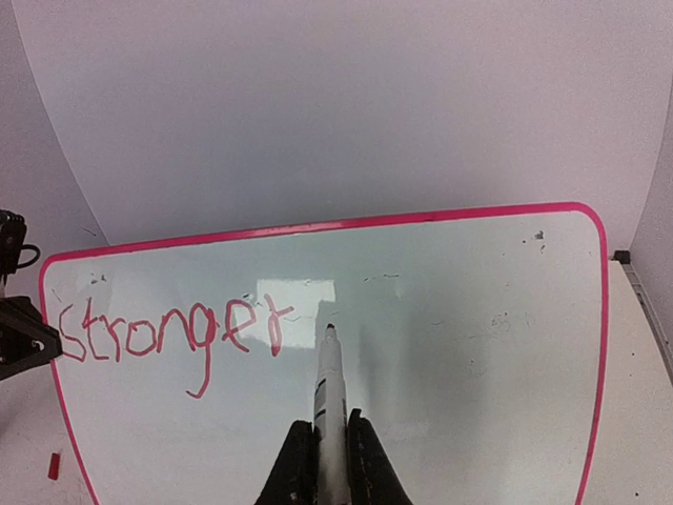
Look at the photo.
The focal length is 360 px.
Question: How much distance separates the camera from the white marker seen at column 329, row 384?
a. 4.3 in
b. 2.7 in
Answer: a

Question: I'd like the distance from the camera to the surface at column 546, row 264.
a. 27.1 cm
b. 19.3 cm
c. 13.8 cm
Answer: b

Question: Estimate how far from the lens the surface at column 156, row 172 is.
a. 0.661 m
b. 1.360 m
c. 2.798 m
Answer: a

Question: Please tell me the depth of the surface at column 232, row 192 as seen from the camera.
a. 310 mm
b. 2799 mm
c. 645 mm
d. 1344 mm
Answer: c

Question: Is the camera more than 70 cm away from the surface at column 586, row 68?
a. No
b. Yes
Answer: a

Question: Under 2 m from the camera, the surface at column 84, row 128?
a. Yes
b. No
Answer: a

